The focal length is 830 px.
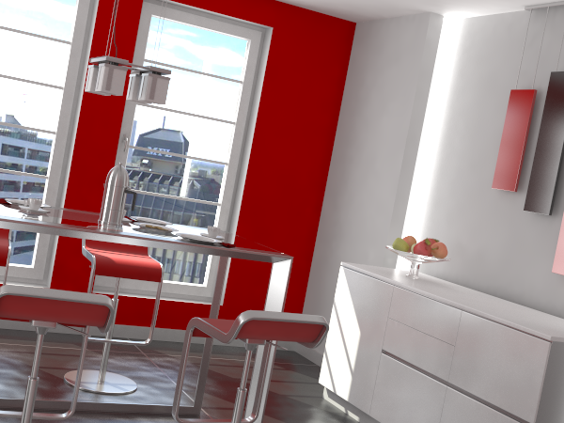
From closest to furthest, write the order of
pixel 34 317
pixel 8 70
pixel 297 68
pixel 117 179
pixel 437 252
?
pixel 34 317, pixel 117 179, pixel 437 252, pixel 8 70, pixel 297 68

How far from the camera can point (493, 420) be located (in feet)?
12.8

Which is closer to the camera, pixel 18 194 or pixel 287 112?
pixel 18 194

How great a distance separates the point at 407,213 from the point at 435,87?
0.89 metres

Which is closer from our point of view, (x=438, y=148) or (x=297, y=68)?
(x=438, y=148)

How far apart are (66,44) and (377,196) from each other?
93.9 inches

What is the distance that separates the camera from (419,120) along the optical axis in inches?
224

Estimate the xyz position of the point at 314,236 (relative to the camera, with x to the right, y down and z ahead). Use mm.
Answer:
(252, 195, 6527)

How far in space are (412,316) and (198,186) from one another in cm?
223

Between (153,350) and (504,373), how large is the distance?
266 cm

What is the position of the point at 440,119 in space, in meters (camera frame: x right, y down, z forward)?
(1.07, -0.62, 5.70)

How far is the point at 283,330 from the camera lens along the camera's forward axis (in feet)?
10.4

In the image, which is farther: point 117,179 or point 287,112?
point 287,112

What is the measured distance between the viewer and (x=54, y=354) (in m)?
5.13

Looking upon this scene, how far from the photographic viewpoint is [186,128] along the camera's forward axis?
6.08 meters

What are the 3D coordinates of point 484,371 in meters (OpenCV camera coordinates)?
(0.96, 0.76, 4.01)

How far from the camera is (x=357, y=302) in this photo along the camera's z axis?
504cm

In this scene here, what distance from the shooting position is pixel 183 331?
6.12m

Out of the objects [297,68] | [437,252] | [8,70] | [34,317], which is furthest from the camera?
[297,68]

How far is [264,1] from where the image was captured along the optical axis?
609 cm

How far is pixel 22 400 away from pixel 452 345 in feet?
7.07

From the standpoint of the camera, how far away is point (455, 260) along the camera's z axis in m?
5.36

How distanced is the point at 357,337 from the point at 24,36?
9.63ft
